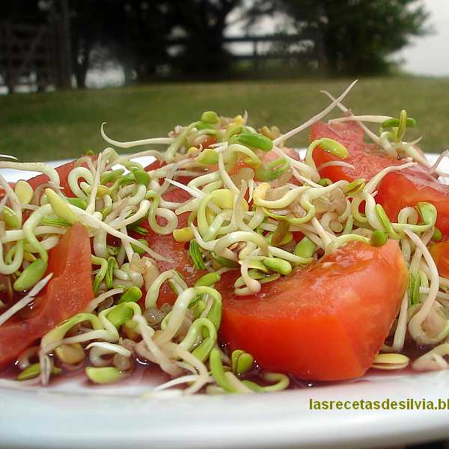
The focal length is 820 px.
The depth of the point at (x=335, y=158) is 26.2 centimetres.
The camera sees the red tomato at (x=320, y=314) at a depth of 20.5 centimetres.
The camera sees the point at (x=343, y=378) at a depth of 20.5 centimetres.
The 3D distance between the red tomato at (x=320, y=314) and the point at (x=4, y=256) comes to 9.2 centimetres.
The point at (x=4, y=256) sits 22.8 centimetres from the camera.
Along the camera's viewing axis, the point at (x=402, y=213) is 24.1 centimetres out.
